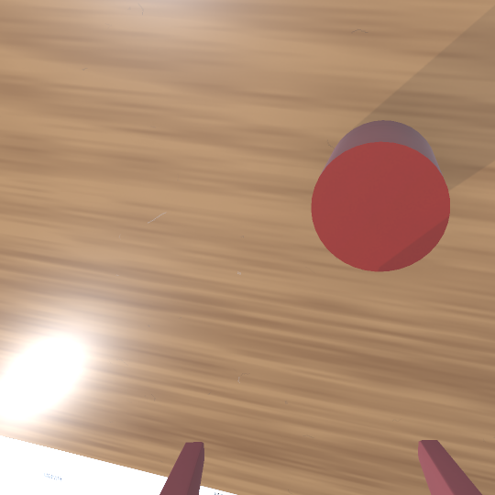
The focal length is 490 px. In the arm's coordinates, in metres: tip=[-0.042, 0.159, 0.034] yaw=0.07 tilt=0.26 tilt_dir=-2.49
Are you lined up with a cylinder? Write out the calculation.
Cylinder: pixel (380, 198)
Going straight down, the gripper lands at: (335, 322)
Offset right in the picture ≈ 0.017 m
Offset up in the picture ≈ 0.075 m
Picture right, in the arm's axes = (cos(yaw), sin(yaw)) = (cos(0.07), sin(0.07)) = (0.998, 0.070)
Picture up, in the arm's axes = (-sin(yaw), cos(yaw)) = (-0.070, 0.998)
Move = offset right · picture right + offset up · picture up = 0.017 · (0.998, 0.070) + 0.075 · (-0.070, 0.998) = (0.012, 0.076) m
Target = tip + move = (-0.042, 0.159) + (0.012, 0.076) = (-0.030, 0.235) m
Distance to move = √(0.012² + 0.076²) = 0.077 m
Lined up (within 0.02 m)? 0.077 ≥ 0.02, so no
